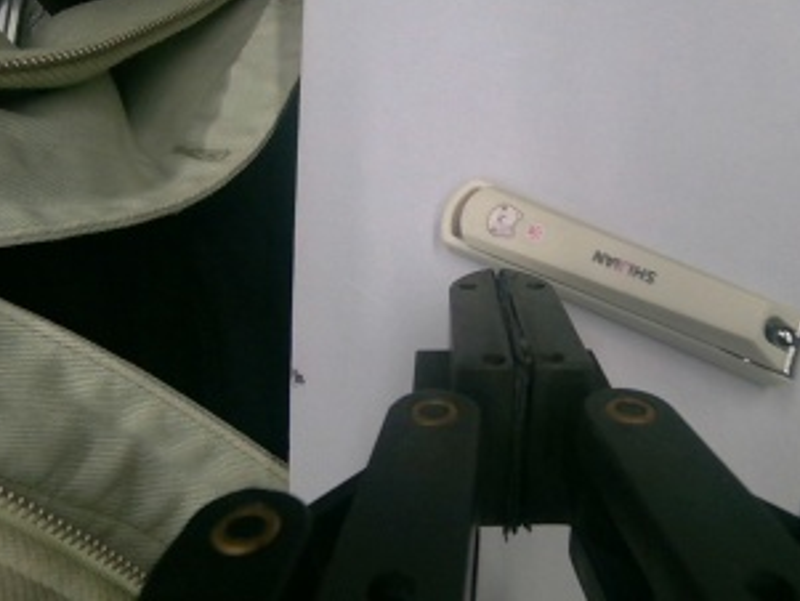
<question>From this vantage point, how far off is the pale green jacket, in m?</question>
<answer>0.180</answer>
<question>What is the longest dimension of the clipper, in m?</question>
<answer>0.070</answer>
<question>What is the depth value of the clipper, in m?</question>
<answer>0.103</answer>
